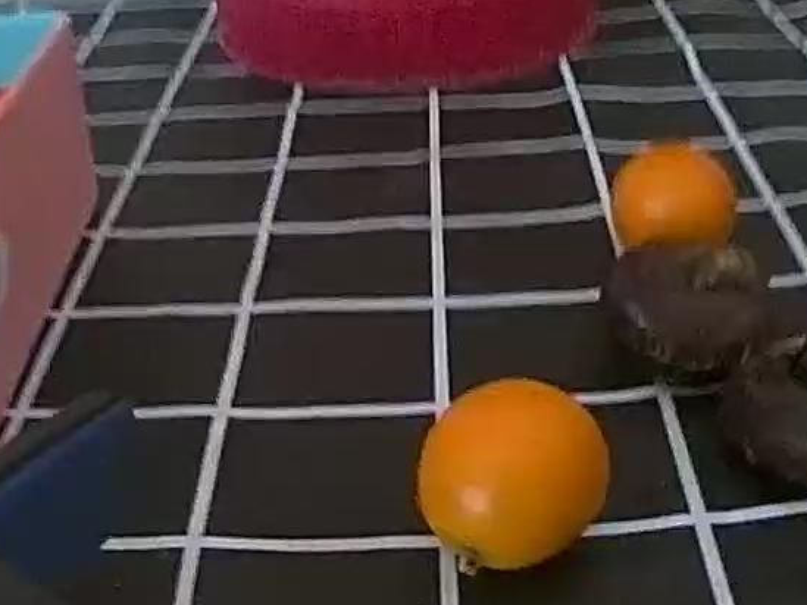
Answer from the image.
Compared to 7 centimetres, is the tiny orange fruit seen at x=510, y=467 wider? no
